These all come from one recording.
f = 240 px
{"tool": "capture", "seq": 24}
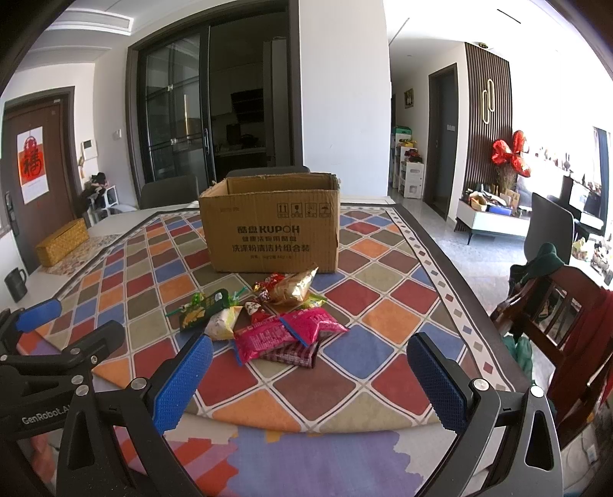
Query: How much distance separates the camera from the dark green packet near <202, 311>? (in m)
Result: 0.294 metres.
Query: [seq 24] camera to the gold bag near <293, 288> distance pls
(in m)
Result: 0.315 metres.
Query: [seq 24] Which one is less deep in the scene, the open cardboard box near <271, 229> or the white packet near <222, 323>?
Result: The white packet.
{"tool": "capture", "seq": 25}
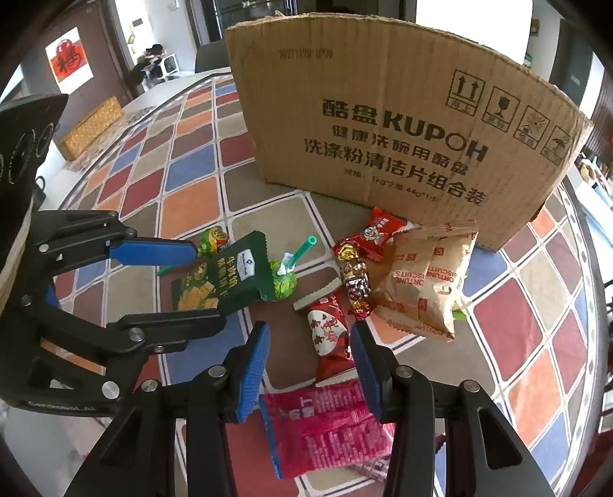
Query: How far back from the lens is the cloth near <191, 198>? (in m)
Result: 0.217 metres.
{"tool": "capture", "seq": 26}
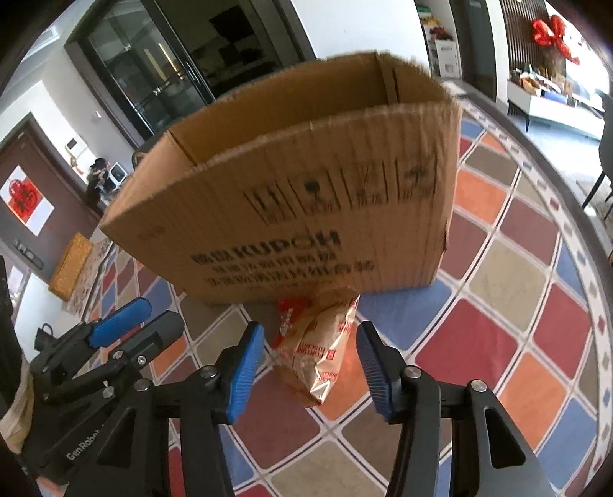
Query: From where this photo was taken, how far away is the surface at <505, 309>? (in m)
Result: 0.140 metres.
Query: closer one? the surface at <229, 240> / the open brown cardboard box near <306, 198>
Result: The open brown cardboard box near <306, 198>.
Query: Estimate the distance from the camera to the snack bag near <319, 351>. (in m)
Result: 0.136 metres.
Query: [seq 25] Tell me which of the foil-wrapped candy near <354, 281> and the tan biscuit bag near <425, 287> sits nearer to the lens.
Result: The tan biscuit bag.
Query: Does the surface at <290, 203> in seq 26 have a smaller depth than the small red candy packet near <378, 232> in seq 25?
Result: Yes.
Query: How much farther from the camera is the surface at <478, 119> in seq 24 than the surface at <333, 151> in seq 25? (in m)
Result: 1.528 metres.
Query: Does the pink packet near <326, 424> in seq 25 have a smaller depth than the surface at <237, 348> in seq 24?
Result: Yes.
